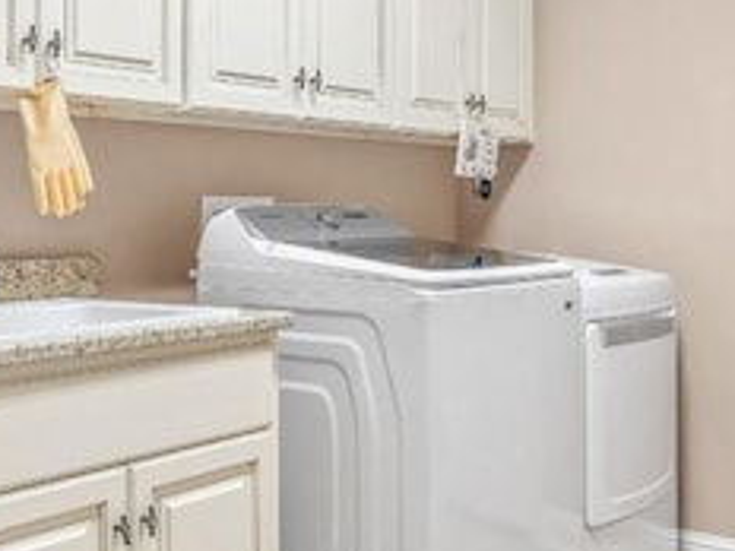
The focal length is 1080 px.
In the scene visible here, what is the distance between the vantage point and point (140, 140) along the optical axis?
268cm

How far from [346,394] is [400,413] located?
0.46 feet

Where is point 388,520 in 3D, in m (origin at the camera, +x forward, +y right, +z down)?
(2.28, 0.04, 0.51)

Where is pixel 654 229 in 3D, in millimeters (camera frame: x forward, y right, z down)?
(3427, 889, -146)

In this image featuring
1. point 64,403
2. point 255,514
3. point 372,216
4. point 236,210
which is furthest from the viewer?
point 372,216

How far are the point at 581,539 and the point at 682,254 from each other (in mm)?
1070

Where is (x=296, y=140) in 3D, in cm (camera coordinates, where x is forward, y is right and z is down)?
(313, -21, -39)

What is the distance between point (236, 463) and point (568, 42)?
2055 millimetres

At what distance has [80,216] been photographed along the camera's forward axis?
100 inches

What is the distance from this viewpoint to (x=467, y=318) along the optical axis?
2302mm

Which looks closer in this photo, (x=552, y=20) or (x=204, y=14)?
(x=204, y=14)

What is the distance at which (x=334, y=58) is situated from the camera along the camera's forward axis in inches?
109

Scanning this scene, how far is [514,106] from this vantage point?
138 inches

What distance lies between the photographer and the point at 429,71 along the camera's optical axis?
3087 millimetres

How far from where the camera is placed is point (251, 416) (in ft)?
6.99

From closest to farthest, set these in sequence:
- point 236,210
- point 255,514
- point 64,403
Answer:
point 64,403
point 255,514
point 236,210

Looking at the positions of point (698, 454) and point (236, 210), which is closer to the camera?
point (236, 210)

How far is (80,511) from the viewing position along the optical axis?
1782 mm

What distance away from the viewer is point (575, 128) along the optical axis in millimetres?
3555

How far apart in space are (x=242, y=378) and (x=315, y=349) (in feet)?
1.01

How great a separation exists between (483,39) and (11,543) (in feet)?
7.21

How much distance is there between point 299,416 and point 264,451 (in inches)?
10.1

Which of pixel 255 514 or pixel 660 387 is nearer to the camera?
pixel 255 514
